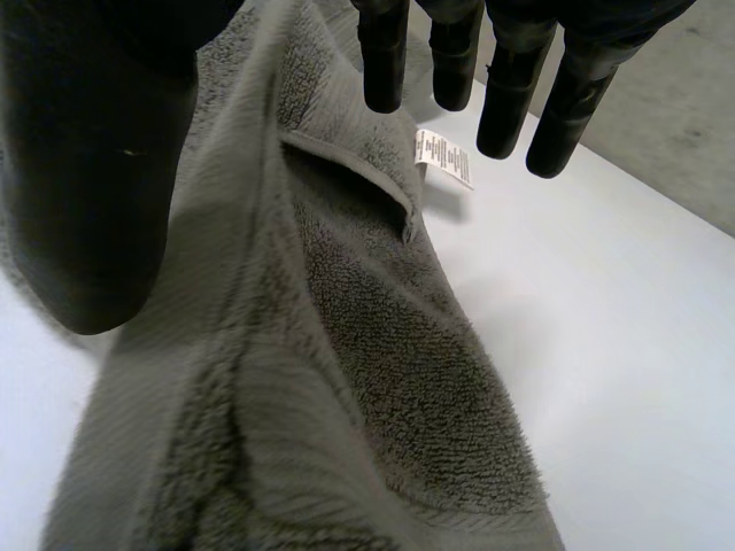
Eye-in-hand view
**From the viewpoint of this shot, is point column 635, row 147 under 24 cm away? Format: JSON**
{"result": false}

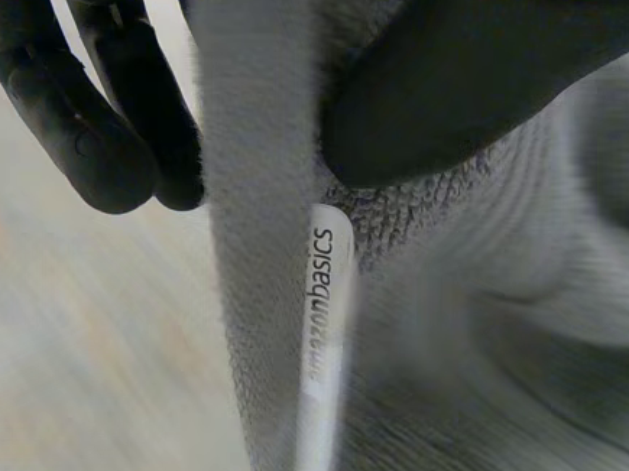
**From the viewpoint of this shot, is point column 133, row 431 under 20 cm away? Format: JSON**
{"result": false}

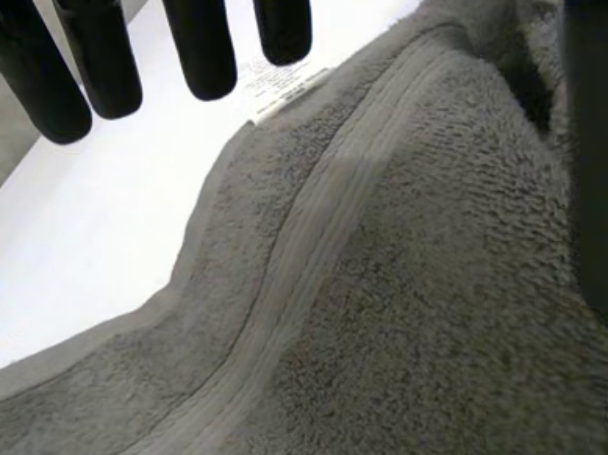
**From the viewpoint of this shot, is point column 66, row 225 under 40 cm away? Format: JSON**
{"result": false}

